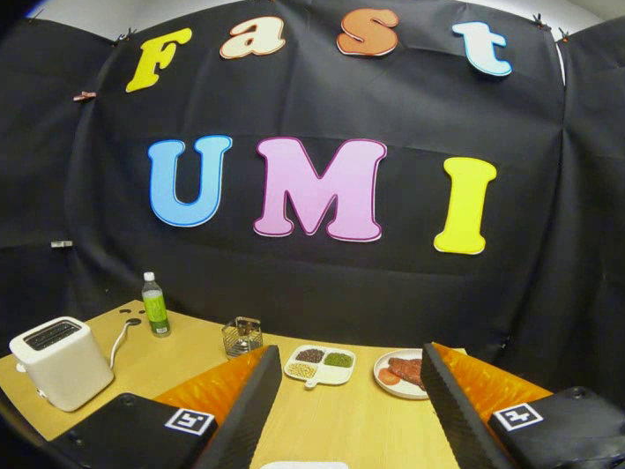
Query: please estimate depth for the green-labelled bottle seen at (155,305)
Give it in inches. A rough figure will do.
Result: 28
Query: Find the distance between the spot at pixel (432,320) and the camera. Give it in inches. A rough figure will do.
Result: 30
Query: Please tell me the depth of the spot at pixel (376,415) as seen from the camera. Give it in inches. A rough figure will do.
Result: 17
